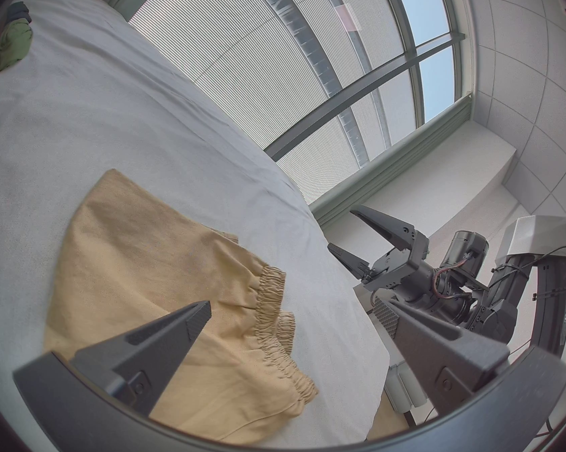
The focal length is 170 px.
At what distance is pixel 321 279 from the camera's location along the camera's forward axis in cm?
56.7

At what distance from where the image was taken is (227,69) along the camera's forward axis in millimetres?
824

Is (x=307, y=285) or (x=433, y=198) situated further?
(x=433, y=198)

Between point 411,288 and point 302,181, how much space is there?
151.7 centimetres

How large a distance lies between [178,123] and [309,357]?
57.7 centimetres

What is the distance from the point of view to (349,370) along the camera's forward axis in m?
0.334

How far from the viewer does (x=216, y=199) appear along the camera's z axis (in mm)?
330

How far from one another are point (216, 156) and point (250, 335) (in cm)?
43.7

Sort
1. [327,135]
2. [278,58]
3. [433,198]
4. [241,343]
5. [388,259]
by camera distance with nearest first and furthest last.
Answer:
[241,343]
[388,259]
[278,58]
[327,135]
[433,198]

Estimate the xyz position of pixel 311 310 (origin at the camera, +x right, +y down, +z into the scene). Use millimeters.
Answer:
(64, 193, 376)

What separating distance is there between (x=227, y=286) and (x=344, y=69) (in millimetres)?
1605

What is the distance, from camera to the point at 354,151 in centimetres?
151.6

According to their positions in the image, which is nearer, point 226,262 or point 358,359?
point 226,262

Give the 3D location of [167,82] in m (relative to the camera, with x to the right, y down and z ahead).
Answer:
(-0.404, -0.485, 0.421)

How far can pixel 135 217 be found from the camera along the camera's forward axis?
5.38 inches

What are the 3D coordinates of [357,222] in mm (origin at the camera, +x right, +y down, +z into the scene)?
(846, -31, 1872)

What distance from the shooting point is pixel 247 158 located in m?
0.689

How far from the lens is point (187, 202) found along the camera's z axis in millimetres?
255

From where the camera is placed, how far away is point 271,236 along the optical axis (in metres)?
0.444

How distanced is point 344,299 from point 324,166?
4.099 ft

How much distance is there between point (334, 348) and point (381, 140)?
186.2cm

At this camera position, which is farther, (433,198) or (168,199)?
(433,198)

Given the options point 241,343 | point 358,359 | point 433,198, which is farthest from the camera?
point 433,198
